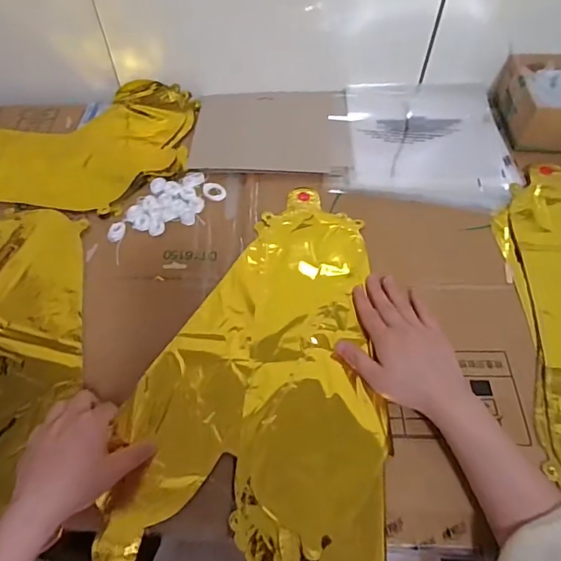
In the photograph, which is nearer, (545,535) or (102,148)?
(545,535)

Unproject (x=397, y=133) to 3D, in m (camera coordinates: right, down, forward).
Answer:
(0.163, -0.207, 0.663)

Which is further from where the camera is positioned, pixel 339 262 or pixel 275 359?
pixel 339 262

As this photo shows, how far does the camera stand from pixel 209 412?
1.515ft

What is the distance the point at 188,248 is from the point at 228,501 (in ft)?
0.91

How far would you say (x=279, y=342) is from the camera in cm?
50.1

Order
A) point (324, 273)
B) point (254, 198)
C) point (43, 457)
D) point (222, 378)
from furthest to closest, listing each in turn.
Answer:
point (254, 198), point (324, 273), point (222, 378), point (43, 457)

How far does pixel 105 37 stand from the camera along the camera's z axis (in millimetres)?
625

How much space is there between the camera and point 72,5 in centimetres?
59.4

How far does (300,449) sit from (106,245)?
320mm

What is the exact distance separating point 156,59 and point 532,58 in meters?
0.54

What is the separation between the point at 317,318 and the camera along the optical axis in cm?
51.4

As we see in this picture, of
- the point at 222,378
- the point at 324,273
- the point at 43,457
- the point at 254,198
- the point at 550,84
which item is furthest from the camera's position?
the point at 550,84

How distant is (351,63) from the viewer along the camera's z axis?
705 millimetres

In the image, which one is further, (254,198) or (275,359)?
(254,198)

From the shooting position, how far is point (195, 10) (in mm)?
620

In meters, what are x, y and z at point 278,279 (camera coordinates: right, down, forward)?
(-0.004, -0.002, 0.539)

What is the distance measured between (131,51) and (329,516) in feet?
2.05

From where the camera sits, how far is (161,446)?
1.455 feet

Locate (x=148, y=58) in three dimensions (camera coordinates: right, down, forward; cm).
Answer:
(-19.0, -32.0, 65.0)

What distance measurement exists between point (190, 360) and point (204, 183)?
0.24 meters

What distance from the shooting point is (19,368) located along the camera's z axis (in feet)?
1.55

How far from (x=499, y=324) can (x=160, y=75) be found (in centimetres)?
56.1
